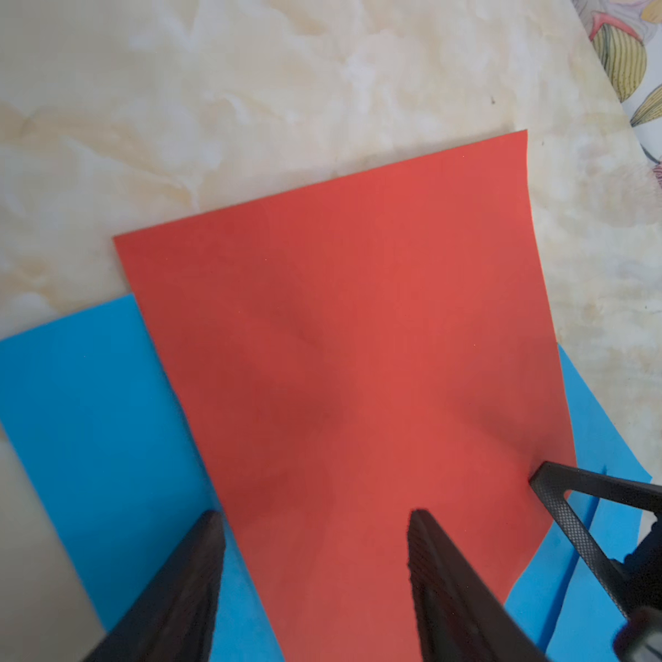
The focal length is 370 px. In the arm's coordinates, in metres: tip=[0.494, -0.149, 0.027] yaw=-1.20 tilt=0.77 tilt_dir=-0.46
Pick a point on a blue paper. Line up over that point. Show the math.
Blue paper: pixel (74, 382)
Going straight down, the gripper lands at: (287, 508)
Error right in the image: about -0.052 m
Error up in the image: about 0.038 m
Image right, in the arm's axes = (cos(yaw), sin(yaw)) = (cos(-1.20), sin(-1.20)) = (0.362, -0.932)
Image up, in the arm's axes = (-sin(yaw), cos(yaw)) = (0.932, 0.362)
Move = error right * image right + error up * image up = -0.052 * (0.362, -0.932) + 0.038 * (0.932, 0.362) = (0.017, 0.062) m
Target = tip + move = (0.494, -0.149) + (0.017, 0.062) = (0.511, -0.087) m
Distance to move = sqrt(0.017^2 + 0.062^2) = 0.064 m
Lined up before the move (within 0.02 m)? 0.064 >= 0.02, so no
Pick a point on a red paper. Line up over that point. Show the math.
Red paper: pixel (346, 313)
Going straight down, the gripper lands at: (287, 508)
Error right in the image: about 0.023 m
Error up in the image: about 0.054 m
Image right, in the arm's axes = (cos(yaw), sin(yaw)) = (cos(-1.20), sin(-1.20)) = (0.362, -0.932)
Image up, in the arm's axes = (-sin(yaw), cos(yaw)) = (0.932, 0.362)
Move = error right * image right + error up * image up = 0.023 * (0.362, -0.932) + 0.054 * (0.932, 0.362) = (0.059, -0.002) m
Target = tip + move = (0.494, -0.149) + (0.059, -0.002) = (0.553, -0.151) m
Distance to move = sqrt(0.059^2 + (-0.002)^2) = 0.059 m
Lined up before the move (within 0.02 m)? 0.059 >= 0.02, so no
